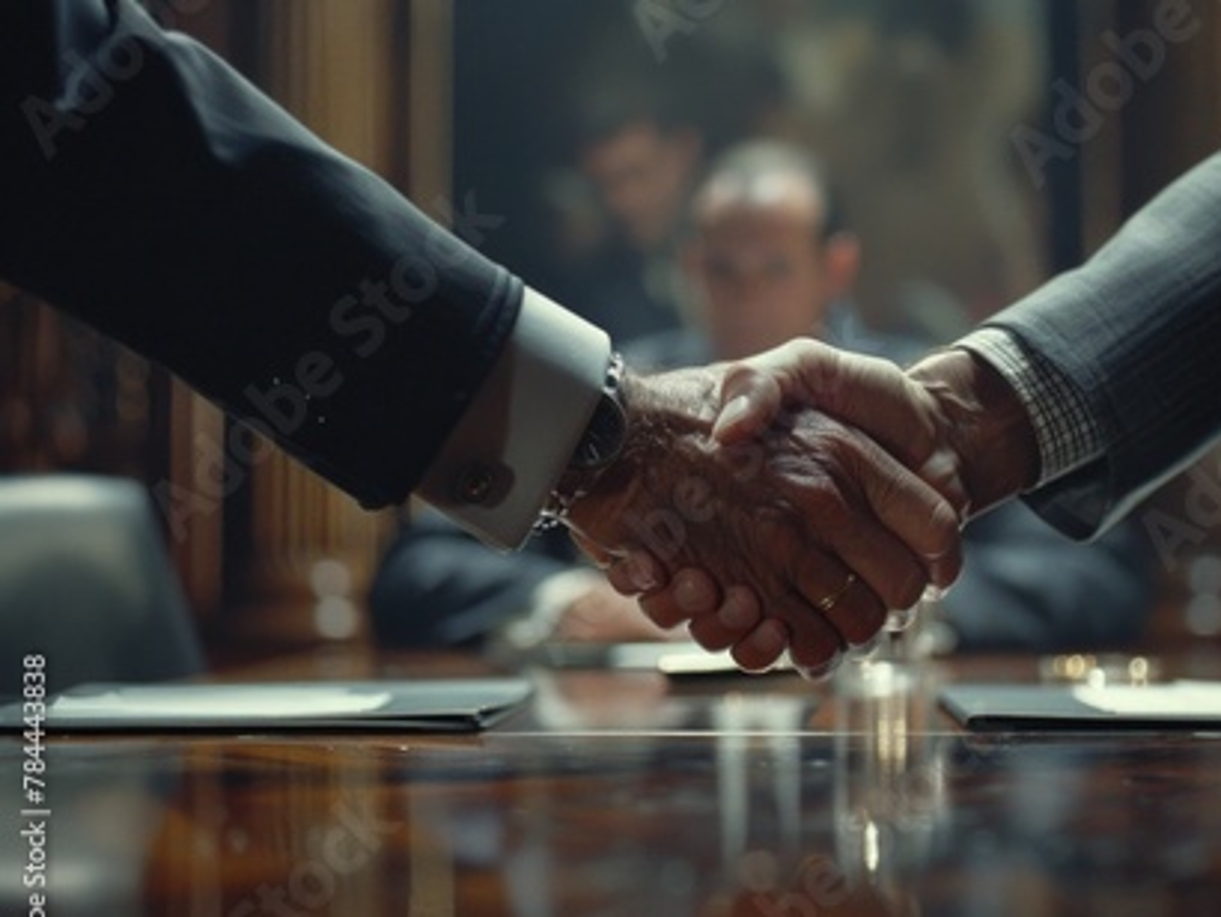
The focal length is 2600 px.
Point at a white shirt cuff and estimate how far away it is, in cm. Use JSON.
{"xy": [522, 424], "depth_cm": 113.2}
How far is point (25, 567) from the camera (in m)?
1.393
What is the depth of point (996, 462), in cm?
124.3
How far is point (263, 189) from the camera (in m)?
1.098
